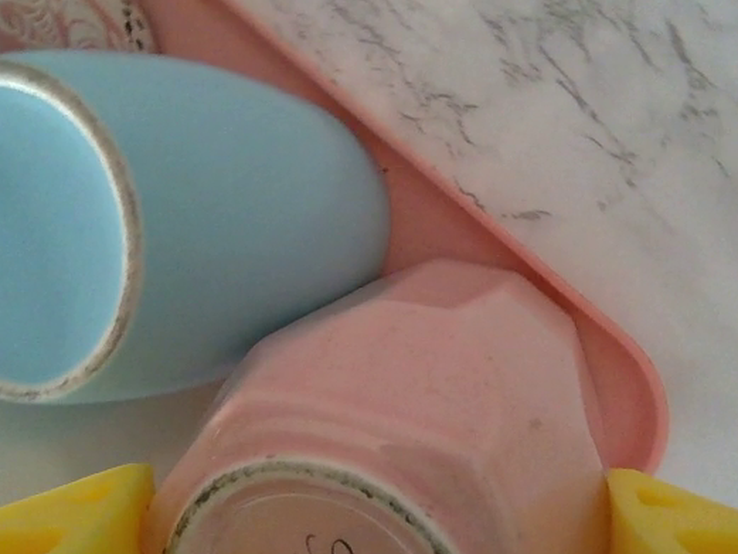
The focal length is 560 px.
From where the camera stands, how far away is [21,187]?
0.092 m

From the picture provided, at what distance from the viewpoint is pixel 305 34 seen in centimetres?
18.4

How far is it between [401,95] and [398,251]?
4.9cm

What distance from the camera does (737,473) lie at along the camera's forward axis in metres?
0.161

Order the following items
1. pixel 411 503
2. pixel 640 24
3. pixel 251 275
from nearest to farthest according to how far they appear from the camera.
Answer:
pixel 411 503
pixel 251 275
pixel 640 24

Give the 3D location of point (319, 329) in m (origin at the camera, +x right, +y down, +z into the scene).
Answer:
(-0.008, 0.009, 0.094)

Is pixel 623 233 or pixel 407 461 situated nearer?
pixel 407 461

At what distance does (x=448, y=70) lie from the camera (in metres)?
0.172

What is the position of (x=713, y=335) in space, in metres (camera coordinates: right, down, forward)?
(0.099, 0.017, 0.159)

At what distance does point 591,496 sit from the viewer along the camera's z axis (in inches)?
3.22

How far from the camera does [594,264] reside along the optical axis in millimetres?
166

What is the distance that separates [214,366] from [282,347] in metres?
0.030

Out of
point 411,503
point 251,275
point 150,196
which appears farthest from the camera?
point 251,275

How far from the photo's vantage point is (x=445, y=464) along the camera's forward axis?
2.63 inches

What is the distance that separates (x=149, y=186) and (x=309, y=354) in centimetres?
3.8

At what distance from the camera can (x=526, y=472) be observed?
0.073 meters

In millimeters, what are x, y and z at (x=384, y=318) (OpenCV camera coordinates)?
(3, 7, 93)

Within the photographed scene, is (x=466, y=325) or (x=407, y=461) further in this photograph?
(x=466, y=325)

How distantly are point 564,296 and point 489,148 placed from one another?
1.98 inches

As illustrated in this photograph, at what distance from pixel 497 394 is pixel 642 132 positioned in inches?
4.49

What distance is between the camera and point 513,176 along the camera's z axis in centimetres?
17.0

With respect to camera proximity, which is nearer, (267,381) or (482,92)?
(267,381)
